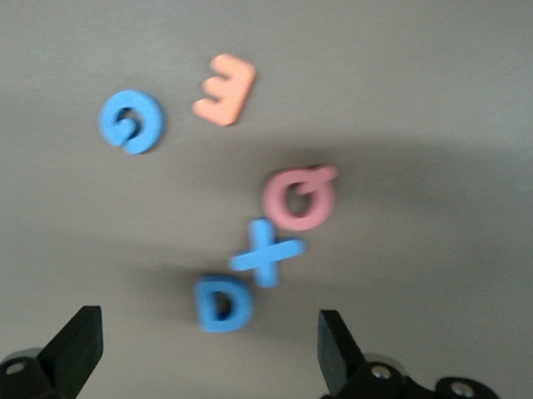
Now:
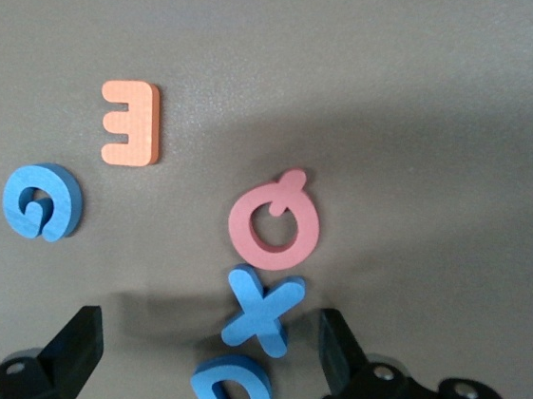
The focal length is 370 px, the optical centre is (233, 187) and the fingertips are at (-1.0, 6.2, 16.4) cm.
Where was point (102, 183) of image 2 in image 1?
[184, 124]
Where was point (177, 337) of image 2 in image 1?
[196, 253]
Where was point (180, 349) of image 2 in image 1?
[194, 261]
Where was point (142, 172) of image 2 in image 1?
[217, 128]
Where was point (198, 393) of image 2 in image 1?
[197, 294]
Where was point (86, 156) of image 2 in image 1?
[179, 100]
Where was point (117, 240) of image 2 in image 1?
[178, 170]
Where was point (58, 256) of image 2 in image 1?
[127, 166]
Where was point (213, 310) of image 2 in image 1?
[229, 242]
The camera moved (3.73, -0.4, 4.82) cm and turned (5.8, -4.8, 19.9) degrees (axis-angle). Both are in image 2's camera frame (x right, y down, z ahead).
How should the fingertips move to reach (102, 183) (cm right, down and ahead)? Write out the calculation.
Same point in image 1: (184, 124)
Lens distortion: small
With the camera's turn undone = (184, 124) rotated by (-5.8, 4.8, -19.9) degrees = (203, 176)
Shift in x = 203 - 102 = 101 px
Pixels from centre = 203 - 233 = -30 px
Depth = (focal length · move right - pixels from centre · move ahead) / shift = (370 · 3.73 - (-30) · 4.82) / 101 = (1380.1 - (-144.6)) / 101 = 1524.7 / 101 = 15.1 cm
Right of the camera = (x - centre x) · depth / focal length = (102 - 233) · 15.1 / 370 = -5.3 cm
Down from the camera = (y - centre y) · depth / focal length = (183 - 187) · 15.1 / 370 = -0.2 cm
From the fingertips = (right, down, depth) - fingertips = (-5.3, -0.2, 15.1) - (-1.0, 6.2, 16.4) = (-4.3, -6.4, -1.3) cm
Between the fingers? no
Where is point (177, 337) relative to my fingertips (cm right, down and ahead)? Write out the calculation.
Same point in image 1: (196, 253)
Lens distortion: small
With the camera's turn undone = (196, 253) rotated by (-5.8, 4.8, -19.9) degrees = (258, 295)
Shift in x = 258 - 177 = 81 px
Pixels from centre = 258 - 233 = 25 px
Depth = (focal length · move right - pixels from centre · move ahead) / shift = (370 · 3.73 - 25 · 4.82) / 81 = (1380.1 - 120.5) / 81 = 1259.6 / 81 = 15.6 cm
Right of the camera = (x - centre x) · depth / focal length = (177 - 233) · 15.6 / 370 = -2.4 cm
Down from the camera = (y - centre y) · depth / focal length = (337 - 187) · 15.6 / 370 = 6.3 cm
From the fingertips = (right, down, depth) - fingertips = (-2.4, 6.3, 15.6) - (-1.0, 6.2, 16.4) = (-1.4, 0.1, -0.8) cm
Between the fingers? yes
